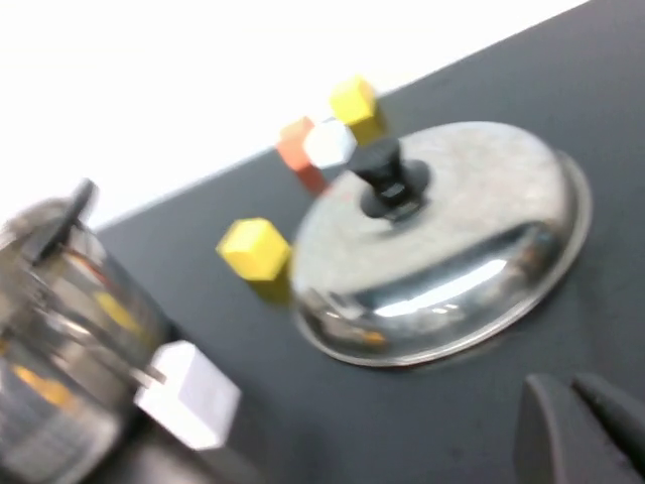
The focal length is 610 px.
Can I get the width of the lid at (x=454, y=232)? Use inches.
8.0 inches.
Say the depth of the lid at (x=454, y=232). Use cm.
37.0 centimeters.
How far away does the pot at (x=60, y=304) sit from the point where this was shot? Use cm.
41.4 centimeters.
